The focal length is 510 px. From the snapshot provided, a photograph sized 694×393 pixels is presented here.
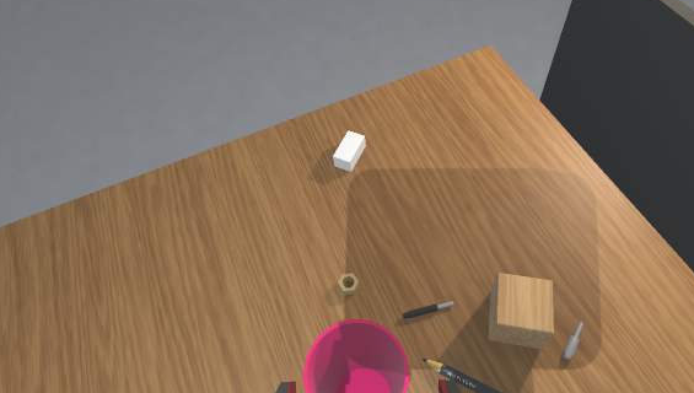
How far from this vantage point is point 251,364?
0.53 metres

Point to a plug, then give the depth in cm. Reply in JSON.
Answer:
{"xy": [426, 310], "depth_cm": 53.6}

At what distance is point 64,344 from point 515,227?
50.2 centimetres

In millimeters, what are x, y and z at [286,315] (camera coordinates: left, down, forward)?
(64, 124, 554)

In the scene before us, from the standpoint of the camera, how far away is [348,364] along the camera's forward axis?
1.637 ft

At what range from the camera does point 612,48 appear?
2.340ft

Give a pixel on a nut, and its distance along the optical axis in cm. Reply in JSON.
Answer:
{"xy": [353, 287], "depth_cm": 55.2}

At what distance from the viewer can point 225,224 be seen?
61.8 cm

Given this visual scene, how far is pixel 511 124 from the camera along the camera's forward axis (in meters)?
0.66

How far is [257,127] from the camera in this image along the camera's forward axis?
5.253ft

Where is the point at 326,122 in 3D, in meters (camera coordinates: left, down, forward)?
(0.028, -0.100, 0.687)

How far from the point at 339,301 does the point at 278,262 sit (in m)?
0.08

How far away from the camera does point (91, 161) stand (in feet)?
5.20

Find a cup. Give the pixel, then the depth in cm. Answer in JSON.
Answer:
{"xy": [356, 375], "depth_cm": 51.2}

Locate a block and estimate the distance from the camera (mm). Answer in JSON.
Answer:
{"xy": [521, 311], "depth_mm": 482}

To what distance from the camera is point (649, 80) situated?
0.68 metres
